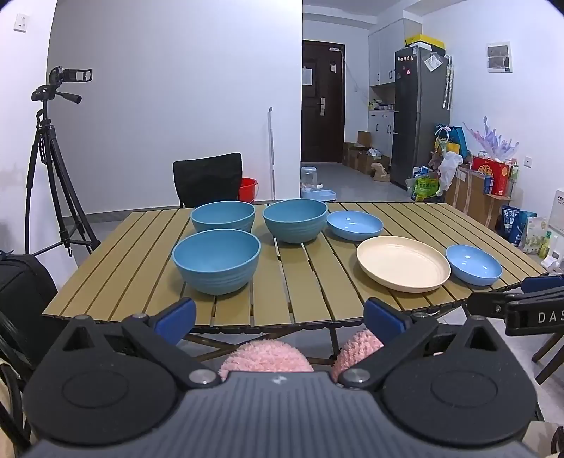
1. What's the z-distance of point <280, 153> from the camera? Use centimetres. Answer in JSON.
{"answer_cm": 199.5}
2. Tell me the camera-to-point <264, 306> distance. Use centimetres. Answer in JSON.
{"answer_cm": 39.7}
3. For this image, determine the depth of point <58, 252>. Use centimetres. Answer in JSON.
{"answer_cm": 89.3}
